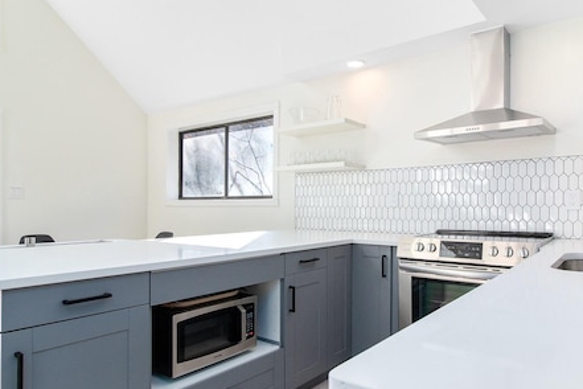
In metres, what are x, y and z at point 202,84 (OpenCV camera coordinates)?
(-0.90, -1.13, 4.46)

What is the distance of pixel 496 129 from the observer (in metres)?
2.32

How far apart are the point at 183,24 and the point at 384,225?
8.50 ft

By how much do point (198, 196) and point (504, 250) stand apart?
12.0ft

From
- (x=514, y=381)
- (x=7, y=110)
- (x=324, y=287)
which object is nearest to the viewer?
(x=514, y=381)

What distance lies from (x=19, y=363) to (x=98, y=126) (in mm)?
4119

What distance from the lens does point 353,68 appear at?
336 centimetres

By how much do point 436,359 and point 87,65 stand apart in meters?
5.31

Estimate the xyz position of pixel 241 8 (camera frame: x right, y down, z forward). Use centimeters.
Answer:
(-40, -152, 354)

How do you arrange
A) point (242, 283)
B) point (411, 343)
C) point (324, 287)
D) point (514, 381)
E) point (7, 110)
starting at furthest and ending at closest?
point (7, 110) > point (324, 287) > point (242, 283) > point (411, 343) > point (514, 381)

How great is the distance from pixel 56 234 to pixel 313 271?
336 centimetres

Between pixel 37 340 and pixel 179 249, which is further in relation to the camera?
pixel 179 249

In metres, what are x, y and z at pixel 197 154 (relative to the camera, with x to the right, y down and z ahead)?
(-1.09, -0.47, 5.06)

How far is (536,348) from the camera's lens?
57 cm

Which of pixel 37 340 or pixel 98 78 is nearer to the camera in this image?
pixel 37 340

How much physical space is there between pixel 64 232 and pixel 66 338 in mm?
3636

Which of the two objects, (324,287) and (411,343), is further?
(324,287)

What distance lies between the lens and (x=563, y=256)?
1.66 m

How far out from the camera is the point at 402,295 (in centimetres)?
244

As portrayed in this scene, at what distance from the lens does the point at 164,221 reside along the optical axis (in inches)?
206

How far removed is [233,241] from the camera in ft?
8.49

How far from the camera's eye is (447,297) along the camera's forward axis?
2283 mm

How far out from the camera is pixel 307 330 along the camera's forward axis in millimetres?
2425
